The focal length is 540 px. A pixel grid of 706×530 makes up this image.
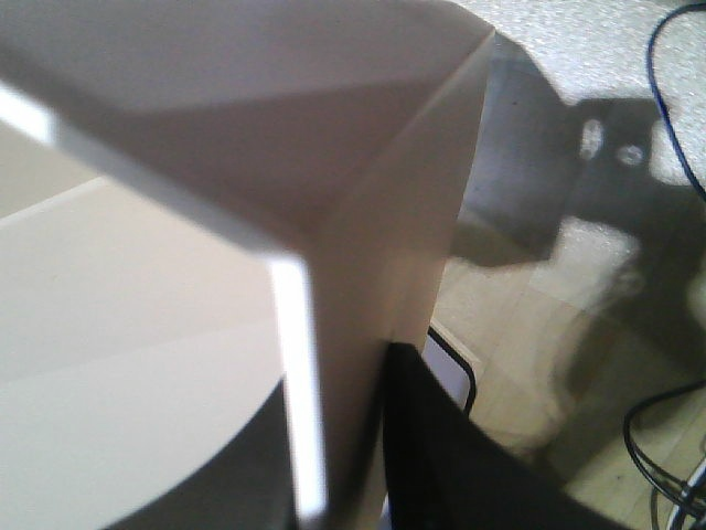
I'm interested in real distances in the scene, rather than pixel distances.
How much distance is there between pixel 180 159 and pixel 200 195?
0.01 m

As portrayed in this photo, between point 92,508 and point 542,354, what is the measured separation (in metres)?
0.64

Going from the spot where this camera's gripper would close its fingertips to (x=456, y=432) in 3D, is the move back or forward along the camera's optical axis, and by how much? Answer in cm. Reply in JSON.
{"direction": "back", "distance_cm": 3.9}

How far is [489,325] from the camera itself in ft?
2.50

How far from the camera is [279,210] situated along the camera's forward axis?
71 millimetres

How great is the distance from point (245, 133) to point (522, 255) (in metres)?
0.68

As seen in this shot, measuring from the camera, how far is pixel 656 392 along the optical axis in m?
0.70

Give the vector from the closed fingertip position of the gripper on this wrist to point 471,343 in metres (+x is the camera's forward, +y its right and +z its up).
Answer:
(0.657, 0.165, -0.107)

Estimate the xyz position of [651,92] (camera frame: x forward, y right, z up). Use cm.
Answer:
(62.2, 33.3, 17.5)

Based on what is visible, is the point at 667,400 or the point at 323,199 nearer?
the point at 323,199

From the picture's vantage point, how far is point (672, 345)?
0.68m

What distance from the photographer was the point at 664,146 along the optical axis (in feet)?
2.08

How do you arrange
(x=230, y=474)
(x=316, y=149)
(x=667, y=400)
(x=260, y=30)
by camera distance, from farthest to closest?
(x=667, y=400)
(x=260, y=30)
(x=316, y=149)
(x=230, y=474)

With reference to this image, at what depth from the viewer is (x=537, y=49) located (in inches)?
24.21

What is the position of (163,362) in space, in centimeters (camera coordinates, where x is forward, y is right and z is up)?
(24.7, -8.6, -5.2)

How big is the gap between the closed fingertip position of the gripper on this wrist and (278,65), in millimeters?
72

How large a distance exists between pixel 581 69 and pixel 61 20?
61.1 cm

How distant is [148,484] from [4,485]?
62 mm

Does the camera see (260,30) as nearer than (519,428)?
Yes

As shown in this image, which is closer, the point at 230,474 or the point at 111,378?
the point at 230,474

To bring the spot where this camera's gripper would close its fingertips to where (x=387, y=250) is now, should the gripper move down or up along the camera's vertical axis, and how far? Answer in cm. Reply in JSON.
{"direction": "up", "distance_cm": 3.0}

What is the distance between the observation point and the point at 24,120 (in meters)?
0.07

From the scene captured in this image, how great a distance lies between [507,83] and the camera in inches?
27.28

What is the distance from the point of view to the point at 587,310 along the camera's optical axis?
0.71 metres

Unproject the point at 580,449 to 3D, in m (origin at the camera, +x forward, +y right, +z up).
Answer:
(0.751, 0.306, -0.275)

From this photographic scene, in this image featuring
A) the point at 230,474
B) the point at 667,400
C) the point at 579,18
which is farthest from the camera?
the point at 667,400

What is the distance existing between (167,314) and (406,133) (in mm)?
199
